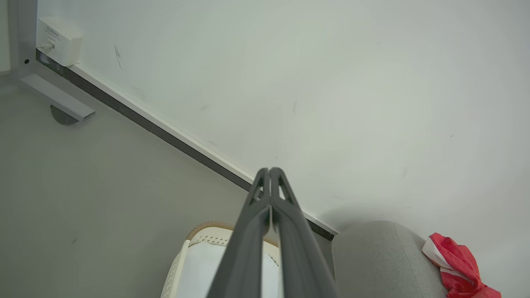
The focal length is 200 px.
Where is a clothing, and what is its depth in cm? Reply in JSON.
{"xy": [455, 265], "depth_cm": 49.2}
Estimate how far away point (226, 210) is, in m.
0.687
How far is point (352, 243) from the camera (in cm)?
67.1
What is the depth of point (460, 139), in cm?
58.2
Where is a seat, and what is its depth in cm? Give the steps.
Position in the image: (373, 256)
Edge pixels: (332, 259), (427, 259)
Span in the image = 427 − 332 = 95 px
True span ≈ 27.2 cm
Distance from the camera = focal length × true span ÷ span in the image = 200 × 27.2 ÷ 95 = 57.3 cm
